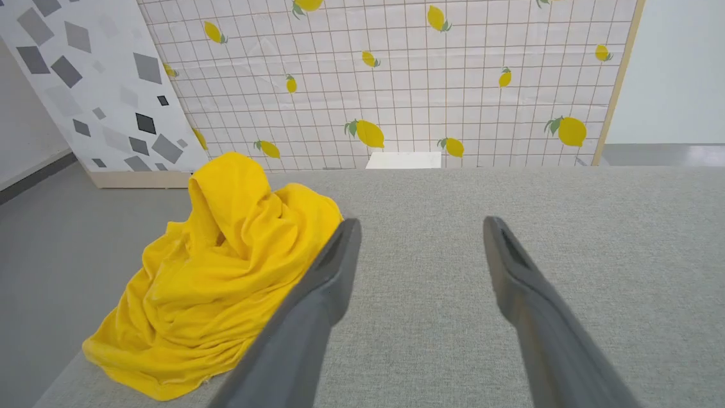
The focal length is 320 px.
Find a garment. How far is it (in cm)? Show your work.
Pixel: (229, 259)
Edge pixels: (138, 390), (271, 191)
Apparent span = sqrt((271 - 138)**2 + (390 - 191)**2) = 239 px
Real span ~ 17.8 cm
Depth = focal length * real span / apparent span = 320 * 17.8 / 239 = 23.8 cm
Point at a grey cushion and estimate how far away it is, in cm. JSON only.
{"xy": [674, 251], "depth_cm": 28.7}
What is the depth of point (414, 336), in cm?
24.2
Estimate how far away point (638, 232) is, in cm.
31.2
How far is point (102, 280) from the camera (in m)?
0.849
